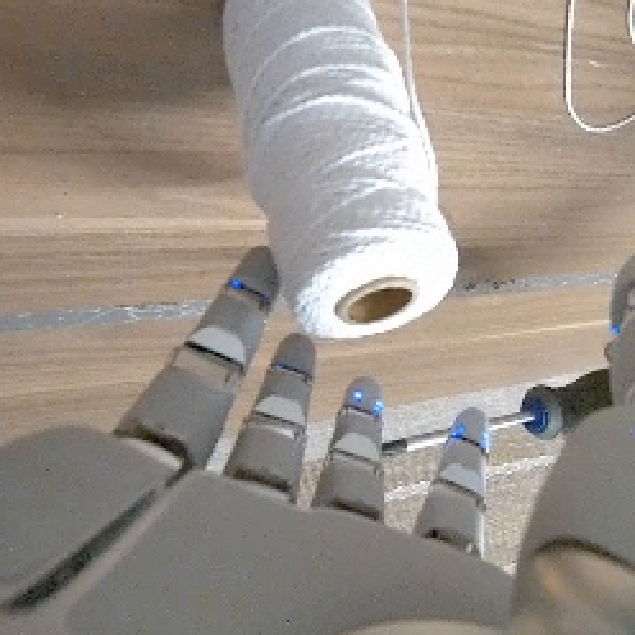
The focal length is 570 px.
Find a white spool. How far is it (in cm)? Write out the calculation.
Pixel: (339, 147)
Edges: (249, 170), (419, 114)
Apparent size = sqrt((419 - 249)^2 + (170 - 114)^2) = 179 px
Actual size: about 5.1 cm
Distance = focal length * actual size / apparent size = 570 * 5.1 / 179 = 16.2 cm
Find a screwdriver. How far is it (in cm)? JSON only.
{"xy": [554, 408], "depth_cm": 33.4}
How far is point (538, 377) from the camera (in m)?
0.783
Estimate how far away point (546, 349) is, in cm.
67.4
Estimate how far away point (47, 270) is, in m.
0.266
